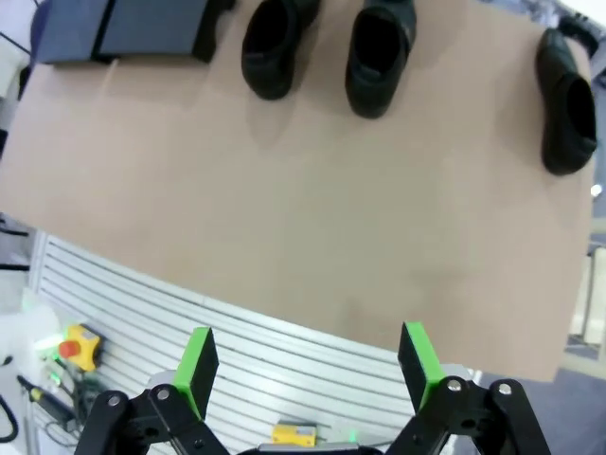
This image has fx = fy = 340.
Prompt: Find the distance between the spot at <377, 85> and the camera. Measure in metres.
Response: About 0.386 m.

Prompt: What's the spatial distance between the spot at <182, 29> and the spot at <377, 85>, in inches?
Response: About 12.6 in.

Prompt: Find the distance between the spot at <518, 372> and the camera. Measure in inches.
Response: About 15.8 in.

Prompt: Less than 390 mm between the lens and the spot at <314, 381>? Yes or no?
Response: No.

